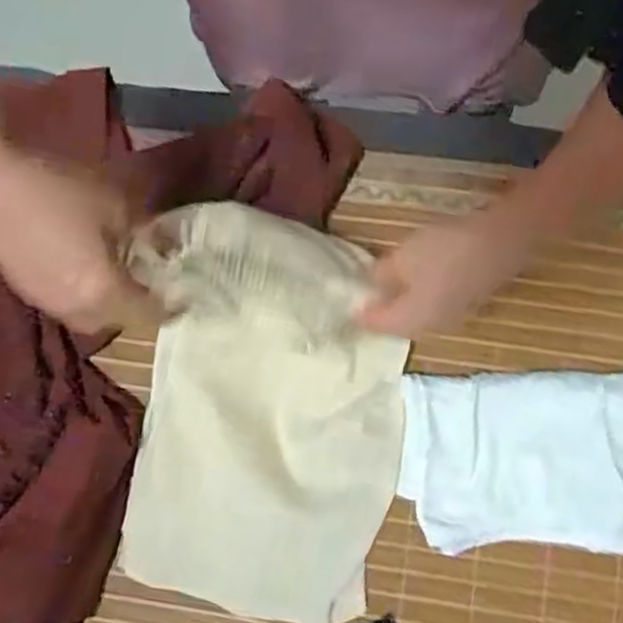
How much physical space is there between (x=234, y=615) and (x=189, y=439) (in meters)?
0.155

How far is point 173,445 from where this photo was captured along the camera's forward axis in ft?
2.009

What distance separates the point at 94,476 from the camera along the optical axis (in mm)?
596

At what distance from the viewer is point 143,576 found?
593 mm

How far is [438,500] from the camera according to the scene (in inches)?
22.84

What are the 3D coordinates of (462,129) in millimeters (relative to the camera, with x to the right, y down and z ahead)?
(156, -188, 740)

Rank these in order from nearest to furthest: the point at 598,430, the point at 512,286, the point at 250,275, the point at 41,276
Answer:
the point at 41,276, the point at 250,275, the point at 598,430, the point at 512,286

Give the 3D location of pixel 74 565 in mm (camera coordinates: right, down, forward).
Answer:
(-198, 212, 576)

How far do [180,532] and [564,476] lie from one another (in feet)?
1.071

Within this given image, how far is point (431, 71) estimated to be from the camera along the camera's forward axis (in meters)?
0.680

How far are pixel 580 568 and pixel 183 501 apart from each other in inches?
13.65

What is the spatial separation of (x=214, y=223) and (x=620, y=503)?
15.23 inches

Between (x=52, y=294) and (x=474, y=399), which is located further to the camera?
(x=474, y=399)

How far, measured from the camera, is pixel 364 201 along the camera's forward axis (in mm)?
668

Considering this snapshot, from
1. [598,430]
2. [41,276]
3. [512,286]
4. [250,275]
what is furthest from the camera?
[512,286]

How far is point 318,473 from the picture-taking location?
1.952ft

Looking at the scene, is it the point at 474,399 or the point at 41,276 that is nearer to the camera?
the point at 41,276

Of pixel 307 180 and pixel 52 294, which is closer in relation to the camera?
pixel 52 294

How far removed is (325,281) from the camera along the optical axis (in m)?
0.452

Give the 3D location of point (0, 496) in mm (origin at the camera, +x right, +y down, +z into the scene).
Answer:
(-254, 151, 565)

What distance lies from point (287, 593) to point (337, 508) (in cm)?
8.1

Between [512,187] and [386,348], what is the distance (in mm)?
201

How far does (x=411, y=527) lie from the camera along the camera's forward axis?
60.2cm
